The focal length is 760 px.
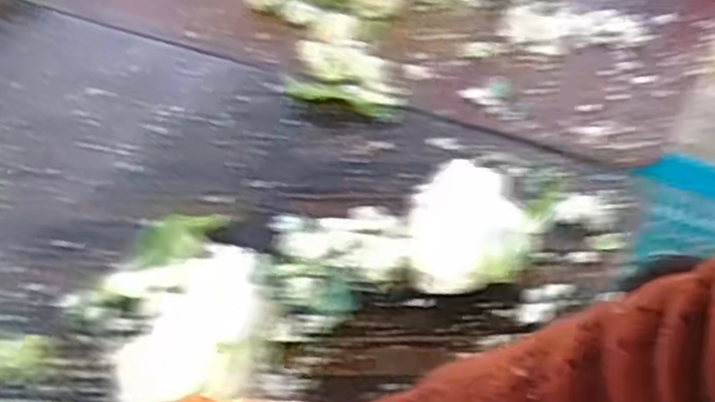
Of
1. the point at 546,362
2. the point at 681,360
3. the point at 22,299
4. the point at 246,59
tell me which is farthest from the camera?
the point at 246,59

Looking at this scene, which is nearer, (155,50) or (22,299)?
(22,299)

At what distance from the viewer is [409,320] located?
679 mm

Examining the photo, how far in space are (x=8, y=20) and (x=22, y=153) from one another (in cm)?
35.3

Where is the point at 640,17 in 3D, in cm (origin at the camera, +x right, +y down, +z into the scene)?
(40.2, -26.1, 104.3)

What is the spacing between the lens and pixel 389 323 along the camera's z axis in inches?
26.78

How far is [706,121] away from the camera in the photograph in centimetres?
109.2

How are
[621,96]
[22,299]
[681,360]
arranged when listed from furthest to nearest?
1. [621,96]
2. [22,299]
3. [681,360]

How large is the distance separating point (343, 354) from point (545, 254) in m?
0.22

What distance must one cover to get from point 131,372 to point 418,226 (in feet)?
0.91

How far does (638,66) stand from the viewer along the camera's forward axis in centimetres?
95.1

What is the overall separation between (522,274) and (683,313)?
1.125 feet

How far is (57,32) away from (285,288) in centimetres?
64.5

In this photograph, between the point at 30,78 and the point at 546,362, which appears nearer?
the point at 546,362

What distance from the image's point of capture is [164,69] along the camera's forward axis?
1.02m

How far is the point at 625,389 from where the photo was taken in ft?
1.14

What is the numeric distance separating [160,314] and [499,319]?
0.30m

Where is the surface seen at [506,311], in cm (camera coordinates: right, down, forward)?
(13.5, 9.9, 66.9)

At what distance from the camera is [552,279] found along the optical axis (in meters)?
0.69

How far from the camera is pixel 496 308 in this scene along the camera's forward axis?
0.67m

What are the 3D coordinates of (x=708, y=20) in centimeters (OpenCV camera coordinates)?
(48.8, -25.2, 100.9)

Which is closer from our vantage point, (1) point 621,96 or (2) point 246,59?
(1) point 621,96

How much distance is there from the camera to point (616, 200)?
0.77 metres
